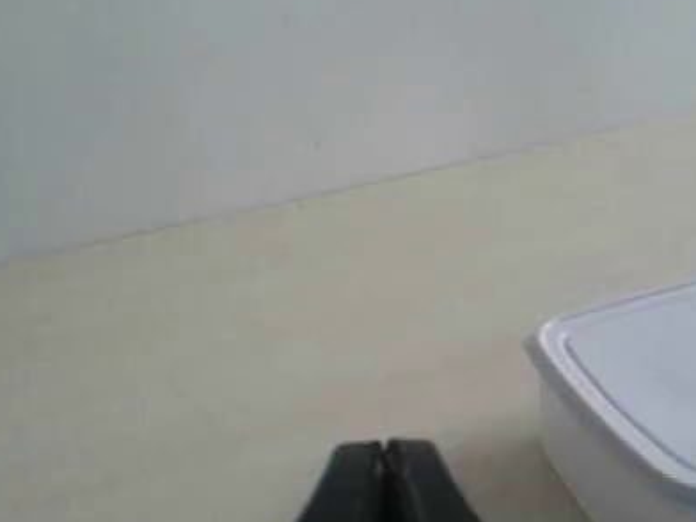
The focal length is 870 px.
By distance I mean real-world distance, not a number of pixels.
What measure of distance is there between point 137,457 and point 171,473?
0.025 metres

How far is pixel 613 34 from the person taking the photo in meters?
0.747

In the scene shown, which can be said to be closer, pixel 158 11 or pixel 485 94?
pixel 158 11

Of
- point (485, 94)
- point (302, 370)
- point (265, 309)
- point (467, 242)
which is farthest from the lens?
point (485, 94)

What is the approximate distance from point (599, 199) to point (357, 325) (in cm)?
24.5

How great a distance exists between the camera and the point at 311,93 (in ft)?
2.238

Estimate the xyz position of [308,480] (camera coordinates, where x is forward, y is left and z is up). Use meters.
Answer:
(0.419, 0.019, -0.105)

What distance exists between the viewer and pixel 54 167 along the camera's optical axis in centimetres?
64.5

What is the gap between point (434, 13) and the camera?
68.5 cm

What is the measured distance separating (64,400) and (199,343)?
0.276 ft

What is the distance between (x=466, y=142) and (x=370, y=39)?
0.130 meters

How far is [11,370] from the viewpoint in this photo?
1.749ft

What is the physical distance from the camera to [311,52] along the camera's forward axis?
667 mm

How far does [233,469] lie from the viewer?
0.431 metres

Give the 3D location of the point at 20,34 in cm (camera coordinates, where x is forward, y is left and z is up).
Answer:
(59.6, 21.8, 15.1)

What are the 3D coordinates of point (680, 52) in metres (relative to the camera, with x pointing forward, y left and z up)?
(0.779, -0.297, 0.186)

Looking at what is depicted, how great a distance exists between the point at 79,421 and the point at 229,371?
0.085 meters

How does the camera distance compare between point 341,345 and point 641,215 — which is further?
point 641,215

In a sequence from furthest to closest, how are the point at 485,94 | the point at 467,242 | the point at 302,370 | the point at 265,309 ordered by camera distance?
1. the point at 485,94
2. the point at 467,242
3. the point at 265,309
4. the point at 302,370

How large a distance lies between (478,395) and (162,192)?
1.075 ft

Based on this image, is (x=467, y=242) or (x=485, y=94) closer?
(x=467, y=242)

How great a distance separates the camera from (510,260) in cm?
59.7

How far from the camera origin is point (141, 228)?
68.8 cm
